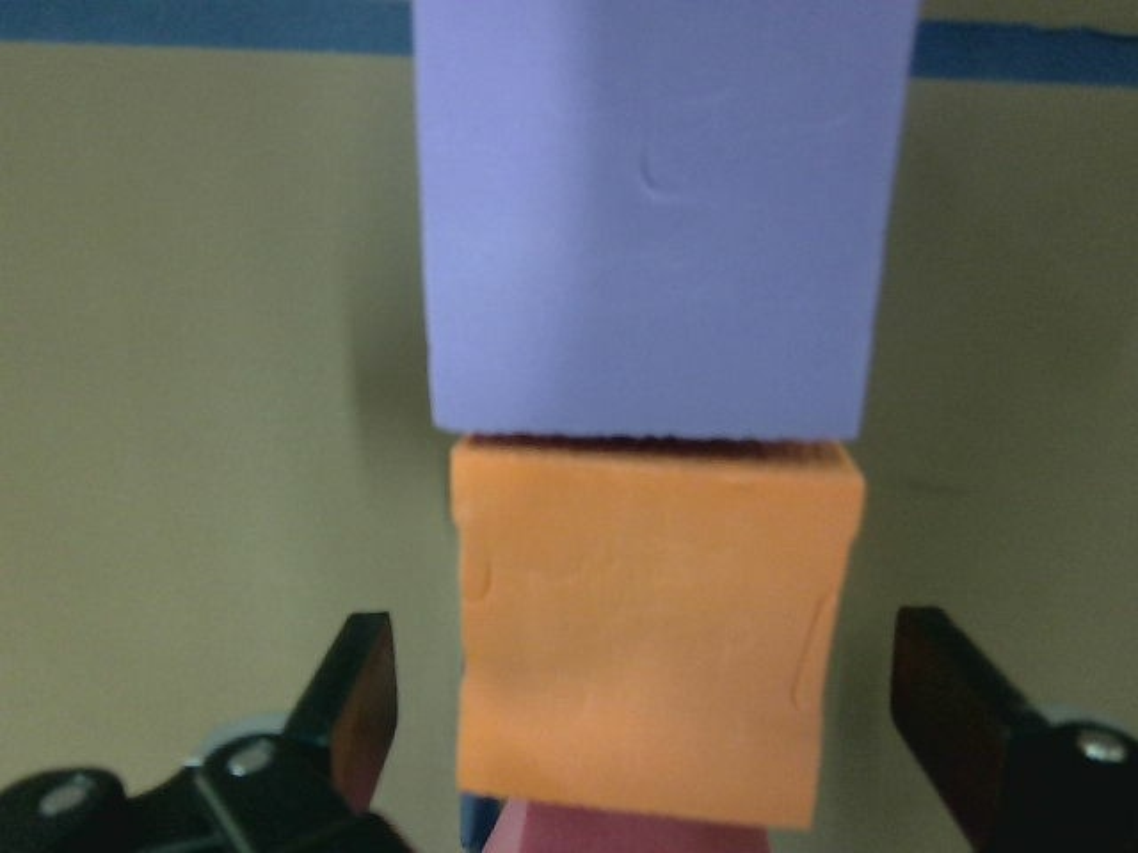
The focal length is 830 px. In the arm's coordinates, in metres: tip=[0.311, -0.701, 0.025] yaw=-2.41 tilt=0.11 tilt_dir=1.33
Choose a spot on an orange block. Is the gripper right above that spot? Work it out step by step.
Orange block: at (653, 581)
Going straight down, the gripper lands at: (643, 625)
Error right in the image: about 0.002 m
Error up in the image: about 0.026 m
Image right, in the arm's axes = (cos(yaw), sin(yaw)) = (cos(-2.41), sin(-2.41)) = (-0.744, -0.668)
Image up, in the arm's axes = (-sin(yaw), cos(yaw)) = (0.668, -0.744)
Move = error right * image right + error up * image up = 0.002 * (-0.744, -0.668) + 0.026 * (0.668, -0.744) = (0.016, -0.021) m
Target = tip + move = (0.311, -0.701) + (0.016, -0.021) = (0.327, -0.722) m
Length of the move = sqrt(0.016^2 + (-0.021)^2) = 0.026 m
Lined up (within 0.02 m)? 0.026 >= 0.02, so no
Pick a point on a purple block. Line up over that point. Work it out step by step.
Purple block: at (658, 176)
Going straight down, the gripper lands at: (643, 625)
Error right in the image: about 0.003 m
Error up in the image: about 0.082 m
Image right, in the arm's axes = (cos(yaw), sin(yaw)) = (cos(-2.41), sin(-2.41)) = (-0.744, -0.668)
Image up, in the arm's axes = (-sin(yaw), cos(yaw)) = (0.668, -0.744)
Move = error right * image right + error up * image up = 0.003 * (-0.744, -0.668) + 0.082 * (0.668, -0.744) = (0.053, -0.063) m
Target = tip + move = (0.311, -0.701) + (0.053, -0.063) = (0.364, -0.764) m
Length of the move = sqrt(0.053^2 + (-0.063)^2) = 0.082 m
Lined up to begin with (within 0.02 m)? 0.082 >= 0.02, so no
